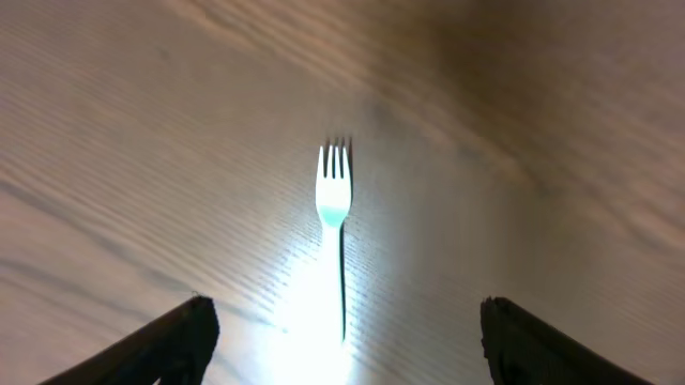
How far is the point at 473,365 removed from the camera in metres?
0.26

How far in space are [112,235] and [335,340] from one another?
7.84 inches

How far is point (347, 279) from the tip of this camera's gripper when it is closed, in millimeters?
173

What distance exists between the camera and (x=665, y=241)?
238 mm

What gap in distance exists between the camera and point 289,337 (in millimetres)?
276

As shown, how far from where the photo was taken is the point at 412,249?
10.10 inches

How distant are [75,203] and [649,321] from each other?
1.466 ft

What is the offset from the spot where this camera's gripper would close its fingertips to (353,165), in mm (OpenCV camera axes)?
(7, -54, 157)

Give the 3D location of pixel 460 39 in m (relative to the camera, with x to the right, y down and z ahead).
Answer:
(0.078, -0.104, 0.233)

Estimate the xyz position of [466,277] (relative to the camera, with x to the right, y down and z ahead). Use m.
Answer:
(0.089, 0.062, 0.255)

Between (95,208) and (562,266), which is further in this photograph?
(95,208)

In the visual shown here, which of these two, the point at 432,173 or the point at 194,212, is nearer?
the point at 432,173

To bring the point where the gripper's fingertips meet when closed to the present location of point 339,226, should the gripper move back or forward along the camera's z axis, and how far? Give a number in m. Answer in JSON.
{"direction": "forward", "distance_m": 0.161}

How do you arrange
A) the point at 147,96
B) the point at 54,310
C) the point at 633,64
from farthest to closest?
the point at 54,310
the point at 147,96
the point at 633,64

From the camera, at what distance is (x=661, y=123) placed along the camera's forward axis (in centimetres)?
22.8

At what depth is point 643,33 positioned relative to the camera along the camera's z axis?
22.1 centimetres

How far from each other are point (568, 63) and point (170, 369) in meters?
0.27

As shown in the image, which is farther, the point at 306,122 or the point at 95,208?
the point at 95,208

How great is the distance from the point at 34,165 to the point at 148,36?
5.65 inches

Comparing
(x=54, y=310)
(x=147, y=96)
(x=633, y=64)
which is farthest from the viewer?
(x=54, y=310)

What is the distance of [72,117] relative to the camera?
270mm

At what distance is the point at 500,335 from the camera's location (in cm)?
8.4

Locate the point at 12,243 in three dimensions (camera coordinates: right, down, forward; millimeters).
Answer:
(-282, 42, 292)

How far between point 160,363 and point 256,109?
8.25 inches

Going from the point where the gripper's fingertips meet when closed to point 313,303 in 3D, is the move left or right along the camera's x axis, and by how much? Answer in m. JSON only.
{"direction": "left", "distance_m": 0.024}

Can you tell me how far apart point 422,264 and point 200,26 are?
0.24m

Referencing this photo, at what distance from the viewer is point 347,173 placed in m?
0.25
